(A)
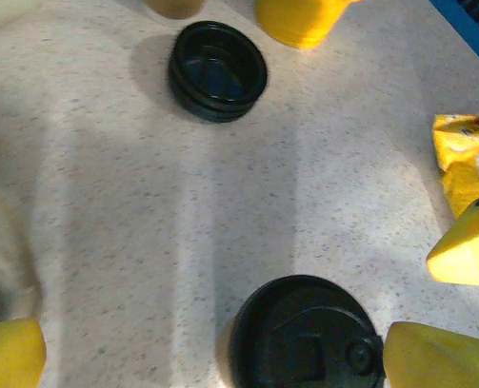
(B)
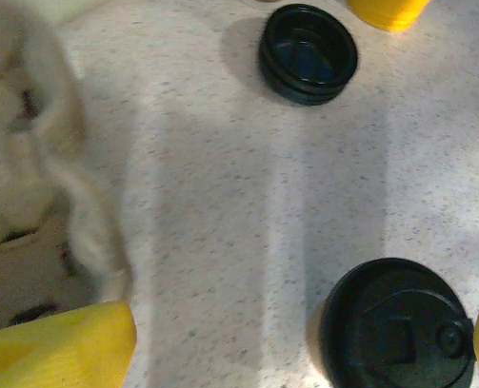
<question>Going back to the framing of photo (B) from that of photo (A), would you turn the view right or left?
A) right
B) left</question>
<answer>B) left</answer>
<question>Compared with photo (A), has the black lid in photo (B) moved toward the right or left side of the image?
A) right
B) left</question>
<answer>A) right</answer>
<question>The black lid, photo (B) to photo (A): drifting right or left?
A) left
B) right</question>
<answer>A) left</answer>
